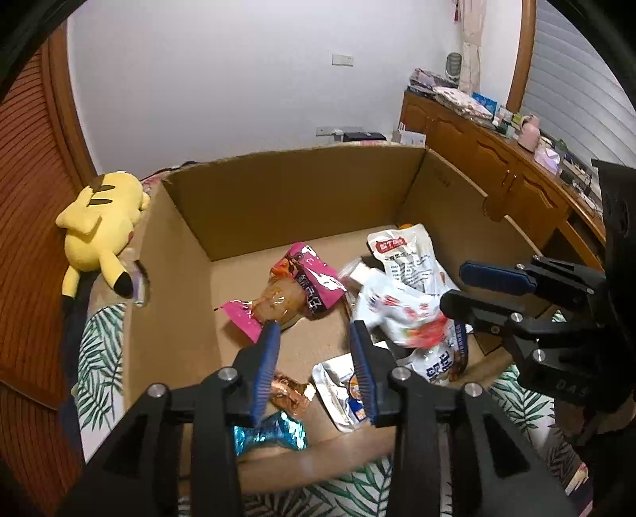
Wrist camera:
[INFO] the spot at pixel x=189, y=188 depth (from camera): 20.6 centimetres
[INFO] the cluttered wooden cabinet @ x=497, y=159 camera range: 105.6 centimetres
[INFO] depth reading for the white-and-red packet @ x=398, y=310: 20.4 centimetres
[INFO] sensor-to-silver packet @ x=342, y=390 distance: 18.9 centimetres
